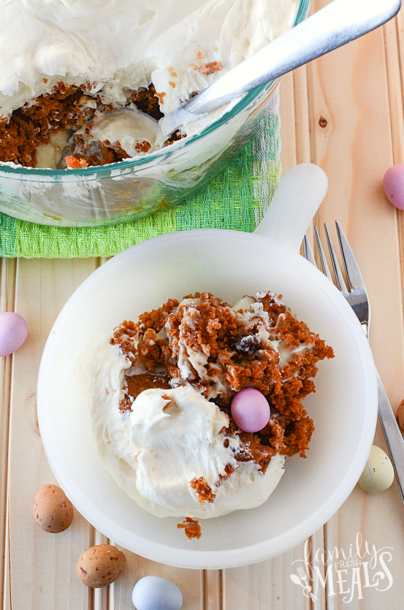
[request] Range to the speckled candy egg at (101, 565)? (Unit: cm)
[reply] 34.5cm
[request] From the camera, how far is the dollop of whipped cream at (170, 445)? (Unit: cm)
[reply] 31.6cm
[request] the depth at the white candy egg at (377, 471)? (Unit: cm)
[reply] 35.8cm
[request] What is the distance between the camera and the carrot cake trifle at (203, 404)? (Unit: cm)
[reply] 31.2cm
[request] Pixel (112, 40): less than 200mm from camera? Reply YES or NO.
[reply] NO
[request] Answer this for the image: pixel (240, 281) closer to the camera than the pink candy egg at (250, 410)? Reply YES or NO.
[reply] NO
